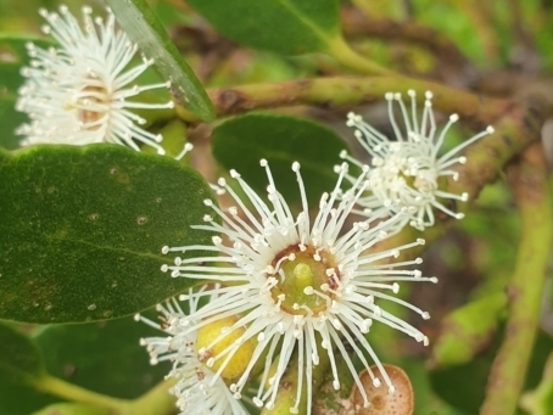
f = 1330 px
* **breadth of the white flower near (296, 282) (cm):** 2
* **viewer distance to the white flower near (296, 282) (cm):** 12
